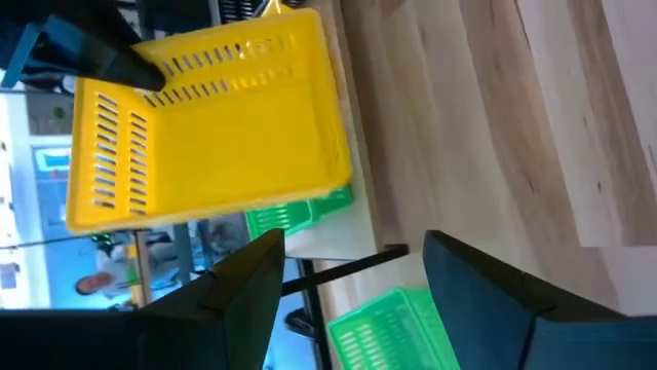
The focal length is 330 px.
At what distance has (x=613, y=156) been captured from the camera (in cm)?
21.0

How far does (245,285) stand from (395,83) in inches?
12.61

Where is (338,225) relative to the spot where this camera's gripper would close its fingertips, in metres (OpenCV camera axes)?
(-0.002, 0.024, 0.271)

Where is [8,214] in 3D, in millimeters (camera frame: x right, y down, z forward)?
(-1758, 144, 1796)

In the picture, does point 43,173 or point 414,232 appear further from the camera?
point 43,173

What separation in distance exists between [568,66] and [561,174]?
7.4 centimetres

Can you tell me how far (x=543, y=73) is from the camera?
0.777ft

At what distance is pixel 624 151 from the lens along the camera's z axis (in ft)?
0.674

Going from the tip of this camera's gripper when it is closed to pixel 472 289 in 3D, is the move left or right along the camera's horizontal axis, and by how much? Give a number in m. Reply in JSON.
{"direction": "right", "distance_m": 0.024}

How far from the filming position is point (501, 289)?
0.068m

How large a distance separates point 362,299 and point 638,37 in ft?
1.185

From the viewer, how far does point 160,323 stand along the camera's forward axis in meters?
0.039

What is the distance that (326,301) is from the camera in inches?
19.69

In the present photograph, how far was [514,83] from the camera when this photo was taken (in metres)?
0.254

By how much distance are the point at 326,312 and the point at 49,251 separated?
198.2 cm

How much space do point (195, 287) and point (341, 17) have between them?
1.173ft

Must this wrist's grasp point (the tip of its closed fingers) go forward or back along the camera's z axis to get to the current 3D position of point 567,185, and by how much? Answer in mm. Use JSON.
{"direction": "forward", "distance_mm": 123}

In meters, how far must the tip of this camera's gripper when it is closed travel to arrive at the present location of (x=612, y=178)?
0.201

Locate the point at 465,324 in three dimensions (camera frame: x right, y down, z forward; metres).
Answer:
(0.033, 0.034, 0.082)

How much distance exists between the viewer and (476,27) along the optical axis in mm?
272

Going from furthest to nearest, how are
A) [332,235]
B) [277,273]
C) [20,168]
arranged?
1. [20,168]
2. [332,235]
3. [277,273]

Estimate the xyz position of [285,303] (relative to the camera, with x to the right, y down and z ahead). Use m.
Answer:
(-0.079, 0.204, 0.586)

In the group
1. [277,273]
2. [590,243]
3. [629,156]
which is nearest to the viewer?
[277,273]

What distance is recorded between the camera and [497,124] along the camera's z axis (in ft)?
0.878

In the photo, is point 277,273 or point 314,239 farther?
point 314,239

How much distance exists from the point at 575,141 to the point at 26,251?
245.6 cm
